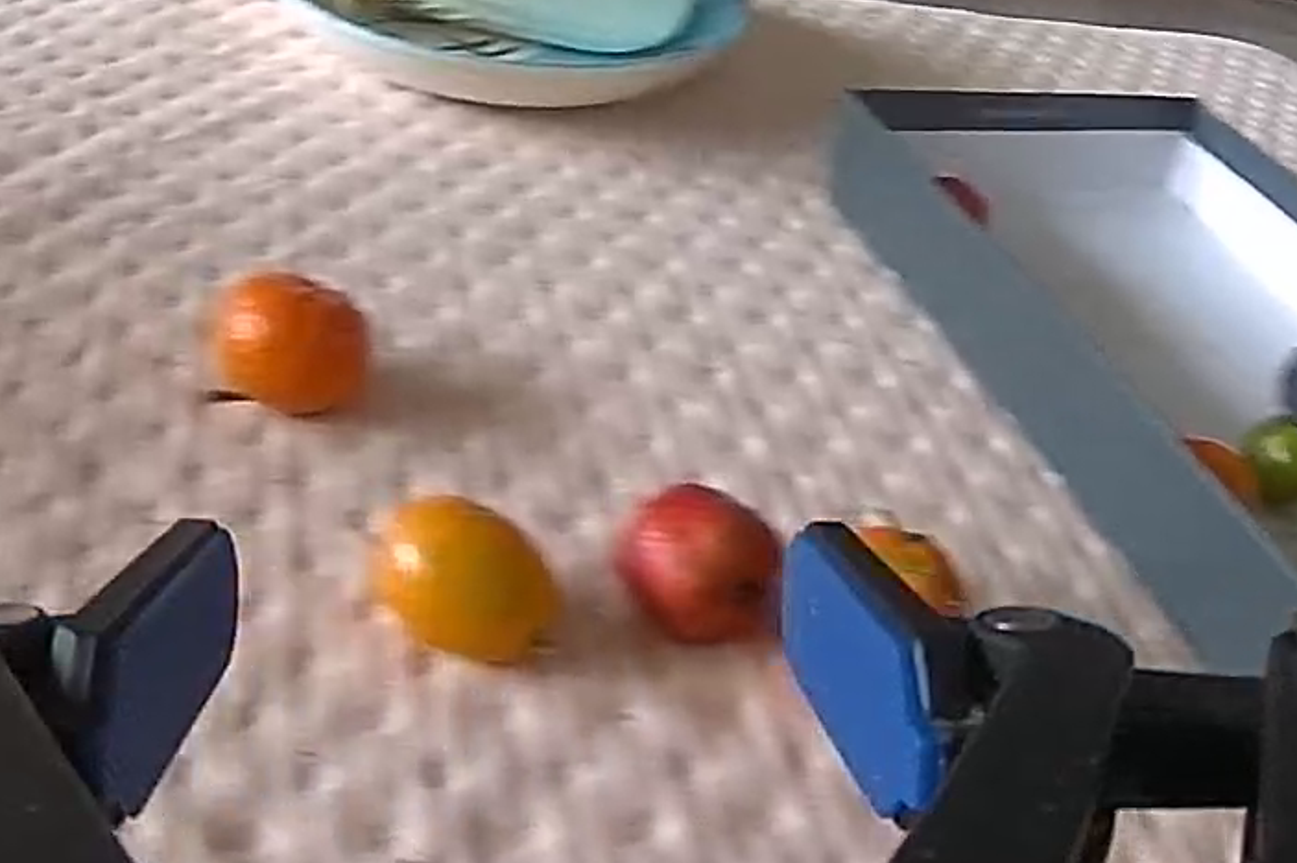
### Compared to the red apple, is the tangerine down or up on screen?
up

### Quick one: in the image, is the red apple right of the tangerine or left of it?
right

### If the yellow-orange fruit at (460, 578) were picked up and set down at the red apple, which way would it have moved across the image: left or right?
right

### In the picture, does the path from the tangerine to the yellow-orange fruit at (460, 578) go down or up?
down

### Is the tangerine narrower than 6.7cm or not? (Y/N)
Y

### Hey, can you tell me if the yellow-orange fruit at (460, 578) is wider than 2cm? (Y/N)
Y

